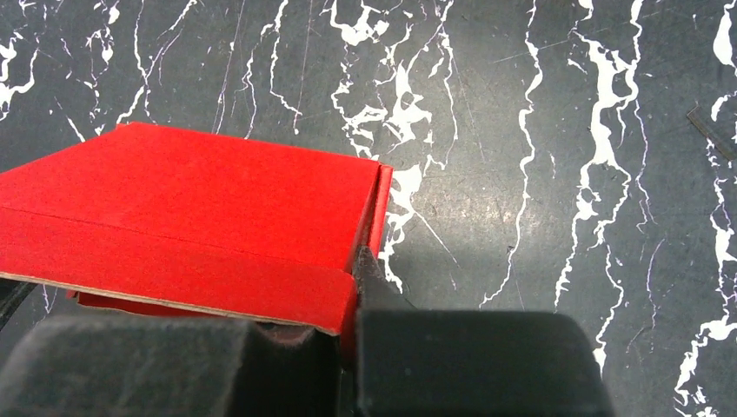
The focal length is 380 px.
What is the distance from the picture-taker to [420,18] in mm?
194

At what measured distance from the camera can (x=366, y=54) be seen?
0.635ft

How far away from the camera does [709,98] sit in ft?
0.599

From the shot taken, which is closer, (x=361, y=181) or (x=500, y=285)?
(x=361, y=181)

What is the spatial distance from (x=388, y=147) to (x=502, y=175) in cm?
5.8

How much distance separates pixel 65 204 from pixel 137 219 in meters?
0.023

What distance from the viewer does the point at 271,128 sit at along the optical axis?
19.3 centimetres

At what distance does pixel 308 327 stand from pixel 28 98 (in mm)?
231

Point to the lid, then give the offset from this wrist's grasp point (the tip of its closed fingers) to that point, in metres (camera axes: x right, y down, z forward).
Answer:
(191, 195), offset (-0.050, -0.023, -0.027)

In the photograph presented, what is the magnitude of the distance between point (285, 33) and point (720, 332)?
0.257m

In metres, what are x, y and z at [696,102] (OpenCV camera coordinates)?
(0.161, -0.054, 0.183)

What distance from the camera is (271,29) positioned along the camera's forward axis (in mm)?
197

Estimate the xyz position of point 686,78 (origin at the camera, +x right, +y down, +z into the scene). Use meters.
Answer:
(0.156, -0.066, 0.184)

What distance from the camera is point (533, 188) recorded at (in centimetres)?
18.4

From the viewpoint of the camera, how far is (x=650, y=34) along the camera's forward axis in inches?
7.35

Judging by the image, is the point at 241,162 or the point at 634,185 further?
the point at 634,185

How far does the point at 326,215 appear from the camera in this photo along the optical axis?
0.122m

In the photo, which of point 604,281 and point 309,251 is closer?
point 309,251
